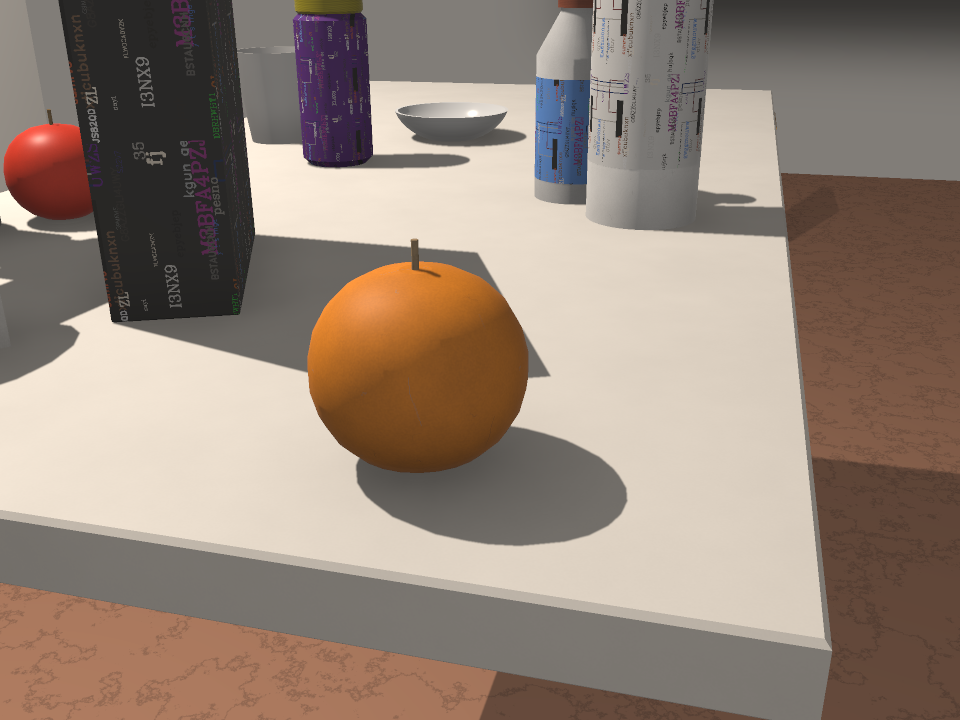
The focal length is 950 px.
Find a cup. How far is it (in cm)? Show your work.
Pixel: (270, 94)
Edge pixels: (265, 47), (273, 143)
Size in pixels = sqrt((273 - 265)^2 + (143 - 47)^2) = 96 px
Physical size: about 9.1 cm
Depth = focal length * physical size / size in pixels = 950 * 9.1 / 96 = 90.1 cm
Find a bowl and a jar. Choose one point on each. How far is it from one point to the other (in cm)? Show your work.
Bowl: pixel (451, 126), depth: about 91.9 cm
Jar: pixel (333, 82), depth: about 80.2 cm
Offset in the image plane: about 9.6 cm
Depth offset = 91.9 - 80.2 = 11.7 cm
Straight-line distance = sqrt(offset in the image plane^2 + depth offset^2) = sqrt(9.6^2 + 11.7^2) = 15.1 cm
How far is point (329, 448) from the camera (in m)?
0.350
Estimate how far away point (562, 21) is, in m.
0.669
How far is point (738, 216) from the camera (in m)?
0.665
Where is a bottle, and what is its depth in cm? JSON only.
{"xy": [564, 106], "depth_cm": 67.5}
